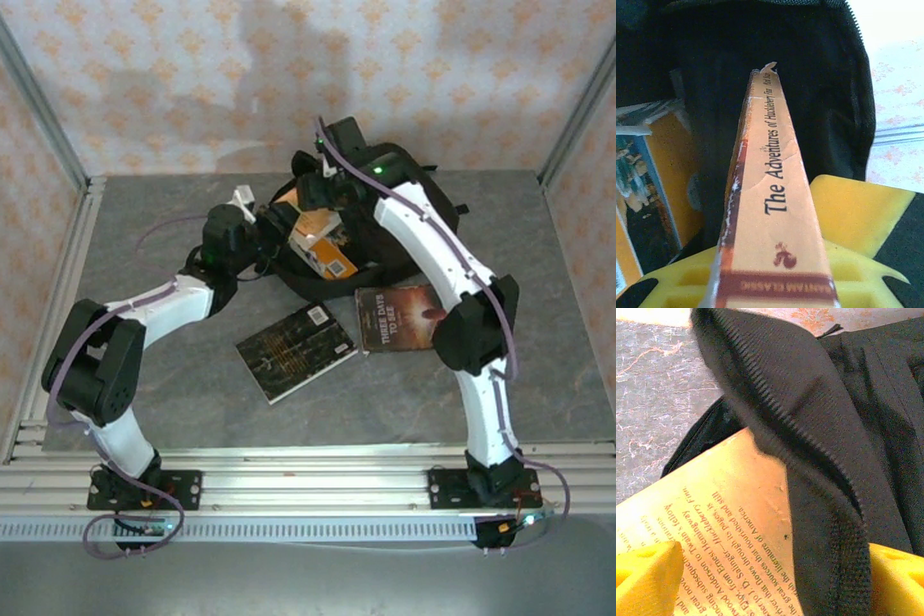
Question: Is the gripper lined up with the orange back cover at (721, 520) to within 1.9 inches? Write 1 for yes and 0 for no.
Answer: 1

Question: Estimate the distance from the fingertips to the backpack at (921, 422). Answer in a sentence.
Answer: From the end effector fingertips to the backpack at (921, 422) it is 6.9 inches.

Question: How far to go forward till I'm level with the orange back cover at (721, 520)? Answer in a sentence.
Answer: Only counting the approach direction, the orange back cover at (721, 520) is forward of the fingertip plane by 0.6 inches.

